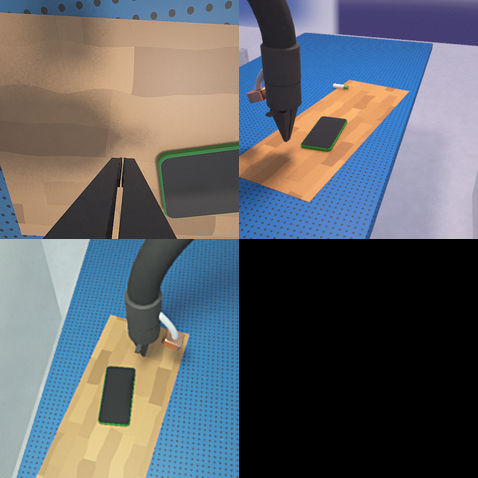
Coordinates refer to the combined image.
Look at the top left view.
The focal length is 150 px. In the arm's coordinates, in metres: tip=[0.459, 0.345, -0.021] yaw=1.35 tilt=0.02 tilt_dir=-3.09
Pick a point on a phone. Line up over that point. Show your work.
Phone: pixel (226, 178)
Spot straight below the gripper: (125, 138)
Gap right in the image ≈ 0.088 m
Gap up in the image ≈ -0.031 m
Image right, in the arm's axes = (cos(yaw), sin(yaw)) = (cos(1.35), sin(1.35)) = (0.219, 0.976)
Image up, in the arm's axes = (-sin(yaw), cos(yaw)) = (-0.976, 0.219)
Move = gap right · image right + gap up · image up = 0.088 · (0.219, 0.976) + (-0.031) · (-0.976, 0.219) = (0.050, 0.079) m
Goal = tip + move = (0.459, 0.345) + (0.050, 0.079) = (0.509, 0.424) m
Length of the move = √(0.050² + 0.079²) = 0.093 m
Already lined up (within 0.02 m)? 0.093 ≥ 0.02, so no
